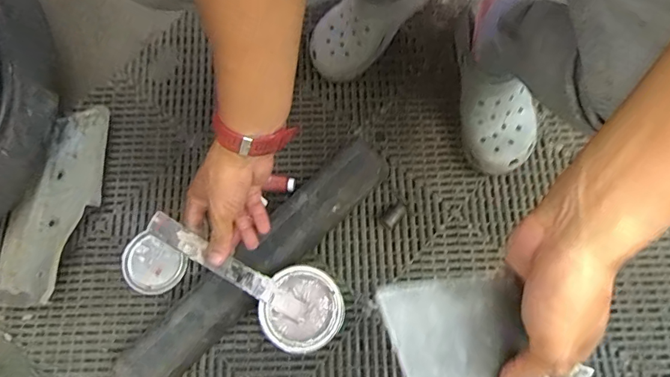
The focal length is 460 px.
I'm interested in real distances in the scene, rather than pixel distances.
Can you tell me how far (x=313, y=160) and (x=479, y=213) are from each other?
0.922ft

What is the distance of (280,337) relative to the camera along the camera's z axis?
1.890ft

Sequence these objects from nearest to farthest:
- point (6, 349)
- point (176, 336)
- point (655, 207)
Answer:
point (655, 207)
point (176, 336)
point (6, 349)

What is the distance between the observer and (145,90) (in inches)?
31.67

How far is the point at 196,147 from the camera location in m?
0.775

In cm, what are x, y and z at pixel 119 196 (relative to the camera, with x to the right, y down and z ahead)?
(-35.0, 1.4, 75.0)

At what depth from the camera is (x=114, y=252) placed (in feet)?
2.393

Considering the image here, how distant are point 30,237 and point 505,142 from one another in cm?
74.4

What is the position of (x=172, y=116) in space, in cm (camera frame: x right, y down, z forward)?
(-28.0, -12.3, 79.4)

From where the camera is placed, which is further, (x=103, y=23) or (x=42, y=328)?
(x=103, y=23)

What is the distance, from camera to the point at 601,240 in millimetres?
272

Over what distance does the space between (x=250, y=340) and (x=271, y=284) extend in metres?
0.158

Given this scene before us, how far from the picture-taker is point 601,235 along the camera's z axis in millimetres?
272

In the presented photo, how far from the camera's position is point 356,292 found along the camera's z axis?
0.706 meters

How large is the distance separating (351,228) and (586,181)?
46.5 centimetres

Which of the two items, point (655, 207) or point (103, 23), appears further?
point (103, 23)

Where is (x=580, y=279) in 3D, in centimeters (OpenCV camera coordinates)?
(14.5, 5.4, 27.4)

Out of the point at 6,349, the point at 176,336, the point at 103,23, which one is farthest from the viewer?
the point at 103,23

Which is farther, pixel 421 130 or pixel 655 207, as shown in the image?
pixel 421 130

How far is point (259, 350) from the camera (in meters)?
0.684

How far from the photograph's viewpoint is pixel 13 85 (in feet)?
2.238

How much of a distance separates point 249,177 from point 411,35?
0.487 metres

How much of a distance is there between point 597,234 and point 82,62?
865mm
